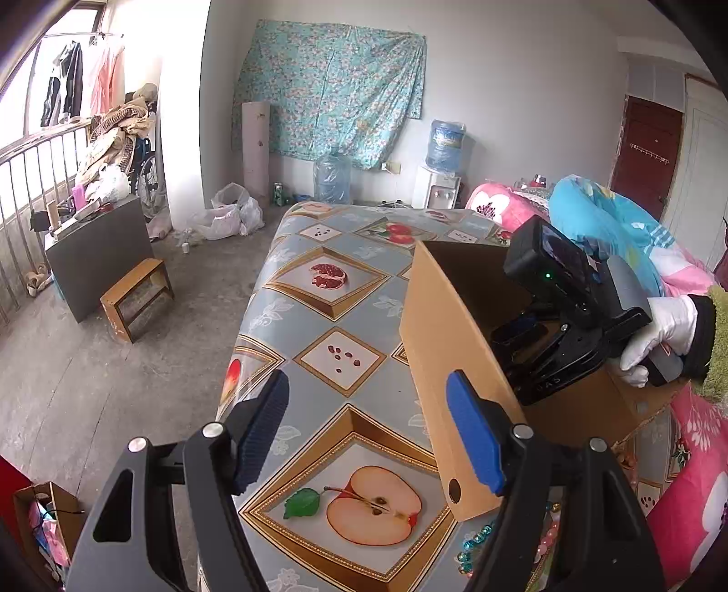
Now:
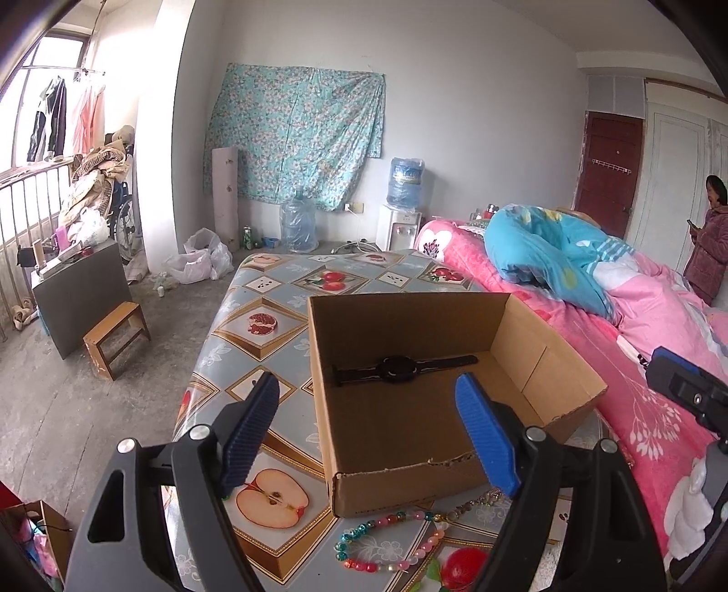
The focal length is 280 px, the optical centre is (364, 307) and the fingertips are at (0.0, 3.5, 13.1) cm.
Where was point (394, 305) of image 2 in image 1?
[504, 260]
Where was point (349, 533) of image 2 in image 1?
[473, 539]
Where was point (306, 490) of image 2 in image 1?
[417, 490]
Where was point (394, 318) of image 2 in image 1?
[501, 276]
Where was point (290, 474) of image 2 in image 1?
[395, 471]
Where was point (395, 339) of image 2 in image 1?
[498, 301]
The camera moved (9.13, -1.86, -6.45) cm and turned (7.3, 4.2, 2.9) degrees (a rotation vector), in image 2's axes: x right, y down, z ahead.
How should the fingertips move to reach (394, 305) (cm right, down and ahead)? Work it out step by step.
In image 1: (504, 260)
Lens distortion: too large to triangulate
Depth by eye ≈ 35.9 cm
Right of the camera = (x - centre x) · depth / focal length = (394 - 364) · 35.9 / 280 = 3.8 cm
Down from the camera = (y - centre y) · depth / focal length = (305 - 307) · 35.9 / 280 = -0.3 cm
Offset = (right, down, depth) - fingertips = (3.8, -0.3, 35.9) - (0.0, 3.5, 13.1) = (3.8, -3.8, 22.8) cm
Between the fingers? no
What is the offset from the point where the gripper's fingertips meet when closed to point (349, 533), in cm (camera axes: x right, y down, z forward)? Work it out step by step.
In image 1: (473, 539)
Lens distortion: too large to triangulate
Depth by eye ≈ 18.8 cm
Right of the camera ≈ -1.3 cm
Down from the camera ≈ 20.1 cm
Offset = (right, down, depth) - fingertips = (-1.3, 20.1, 18.8) - (0.0, 3.5, 13.1) = (-1.3, 16.6, 5.7) cm
Between the fingers? no
